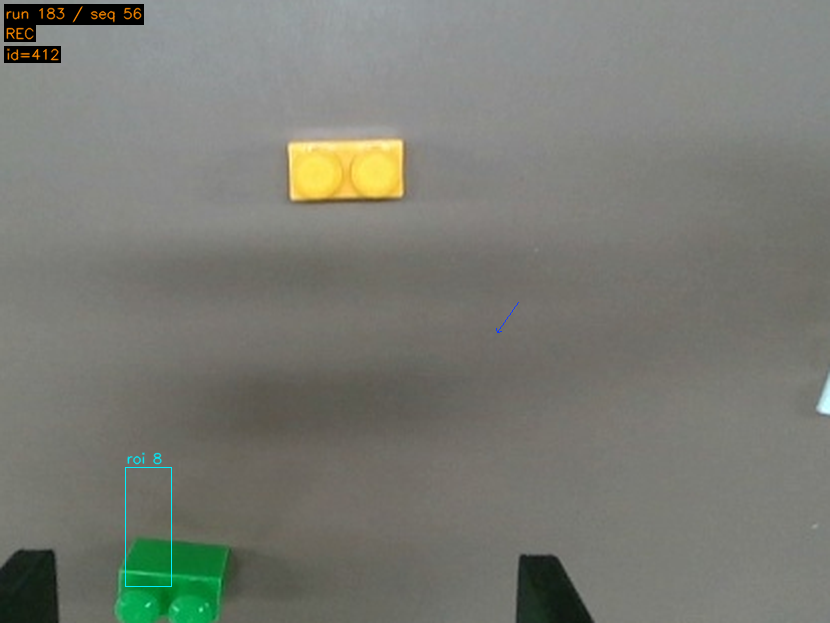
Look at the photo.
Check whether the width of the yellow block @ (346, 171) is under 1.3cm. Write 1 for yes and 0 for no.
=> 0
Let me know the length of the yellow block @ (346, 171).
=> 6.2cm
